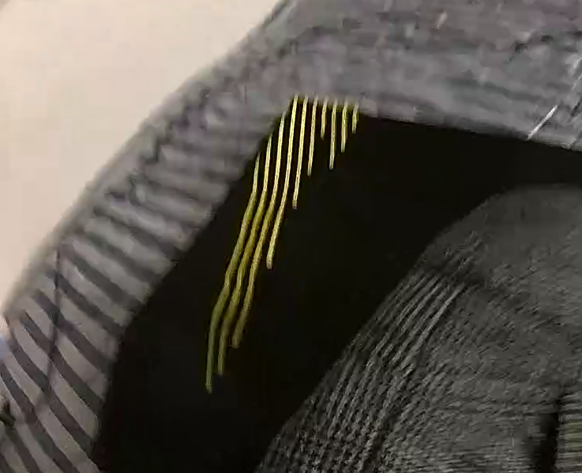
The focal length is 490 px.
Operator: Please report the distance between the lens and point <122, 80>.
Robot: 42.8 cm.
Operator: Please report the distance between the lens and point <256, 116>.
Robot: 39.0 cm.
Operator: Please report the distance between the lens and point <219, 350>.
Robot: 24.0 cm.
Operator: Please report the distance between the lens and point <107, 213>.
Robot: 39.3 cm.
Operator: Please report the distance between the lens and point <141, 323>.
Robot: 27.6 cm.
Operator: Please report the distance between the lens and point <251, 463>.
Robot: 19.4 cm.
